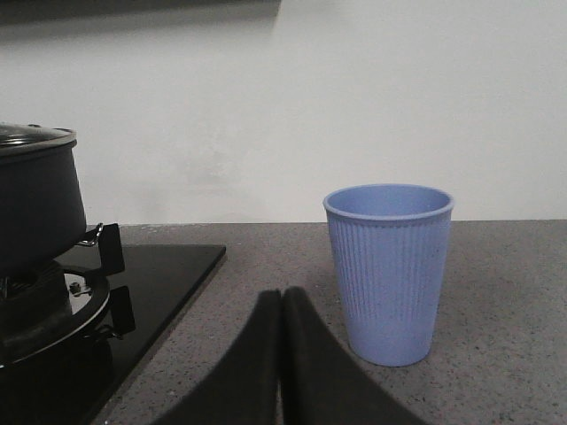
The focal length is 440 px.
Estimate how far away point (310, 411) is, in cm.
6.2
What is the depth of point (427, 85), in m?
0.510
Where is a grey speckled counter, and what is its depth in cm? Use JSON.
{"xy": [495, 292], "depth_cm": 37.3}
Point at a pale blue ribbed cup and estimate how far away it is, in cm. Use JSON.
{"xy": [388, 269], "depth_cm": 25.6}
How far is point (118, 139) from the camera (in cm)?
58.7
